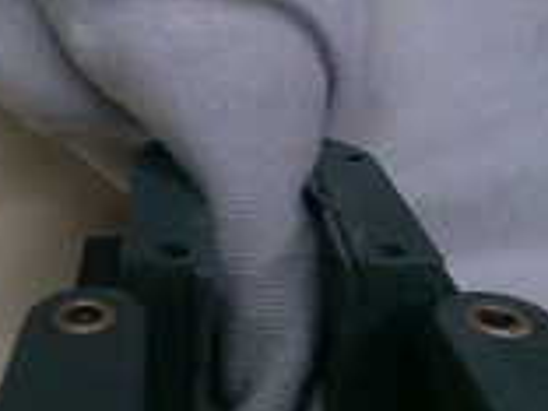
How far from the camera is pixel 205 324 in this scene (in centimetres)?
7.8

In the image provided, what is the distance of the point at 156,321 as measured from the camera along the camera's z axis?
0.076m

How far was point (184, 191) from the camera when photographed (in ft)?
0.284

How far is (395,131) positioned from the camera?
0.125 meters

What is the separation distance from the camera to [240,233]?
8.5 cm

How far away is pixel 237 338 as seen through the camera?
0.275ft

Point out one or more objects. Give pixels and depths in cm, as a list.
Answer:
- cloth (528, 43): 14.8 cm

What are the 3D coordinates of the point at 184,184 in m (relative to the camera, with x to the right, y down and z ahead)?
(-0.010, -0.002, 0.087)

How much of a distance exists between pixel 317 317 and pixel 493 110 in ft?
0.222

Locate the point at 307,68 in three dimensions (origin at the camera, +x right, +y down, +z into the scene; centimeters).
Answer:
(0.4, -1.7, 9.4)

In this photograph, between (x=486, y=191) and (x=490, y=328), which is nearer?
(x=490, y=328)

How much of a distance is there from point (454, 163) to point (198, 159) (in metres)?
0.058

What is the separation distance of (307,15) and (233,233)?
0.029 m

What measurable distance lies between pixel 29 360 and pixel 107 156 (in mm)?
43

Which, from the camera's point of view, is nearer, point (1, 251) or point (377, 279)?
point (377, 279)

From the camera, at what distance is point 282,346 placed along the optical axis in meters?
0.083

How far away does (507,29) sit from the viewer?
147mm
